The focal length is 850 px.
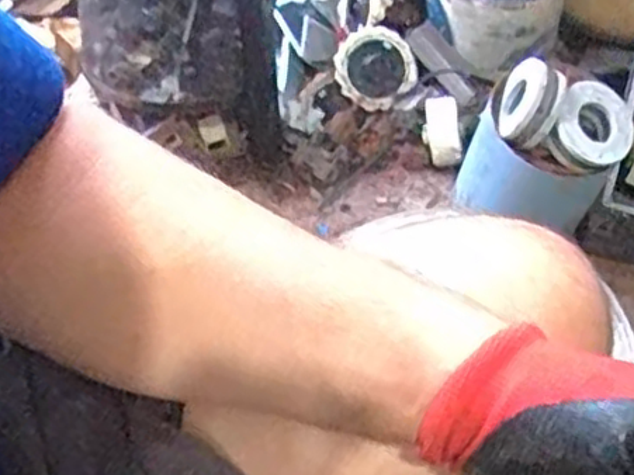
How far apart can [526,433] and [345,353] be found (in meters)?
0.078

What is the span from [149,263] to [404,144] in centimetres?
81.6

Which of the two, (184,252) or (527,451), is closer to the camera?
(527,451)

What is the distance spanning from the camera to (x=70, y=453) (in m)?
0.375

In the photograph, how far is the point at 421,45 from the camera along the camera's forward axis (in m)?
1.174

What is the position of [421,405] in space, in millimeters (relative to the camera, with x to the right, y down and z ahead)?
(40, 64, 327)

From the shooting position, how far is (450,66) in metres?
1.174

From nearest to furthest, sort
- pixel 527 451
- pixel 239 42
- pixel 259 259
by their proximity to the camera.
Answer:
pixel 527 451
pixel 259 259
pixel 239 42

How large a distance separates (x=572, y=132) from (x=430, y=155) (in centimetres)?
26.6

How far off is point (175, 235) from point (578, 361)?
166 mm

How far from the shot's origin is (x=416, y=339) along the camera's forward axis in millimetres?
329

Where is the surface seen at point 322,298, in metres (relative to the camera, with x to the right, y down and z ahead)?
(0.003, 0.024, 0.342)

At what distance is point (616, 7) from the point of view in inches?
47.34

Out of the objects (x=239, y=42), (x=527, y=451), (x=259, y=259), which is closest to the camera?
(x=527, y=451)

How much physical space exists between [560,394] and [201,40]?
0.839 m

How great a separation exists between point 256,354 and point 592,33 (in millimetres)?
1119

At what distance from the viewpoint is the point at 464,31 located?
1.159m

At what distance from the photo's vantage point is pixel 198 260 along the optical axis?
351 mm

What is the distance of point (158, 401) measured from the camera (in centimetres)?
37.8

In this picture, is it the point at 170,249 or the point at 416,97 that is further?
the point at 416,97

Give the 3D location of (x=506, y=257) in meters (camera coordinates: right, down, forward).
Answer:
(0.093, 0.010, 0.410)

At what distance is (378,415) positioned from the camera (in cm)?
34.1
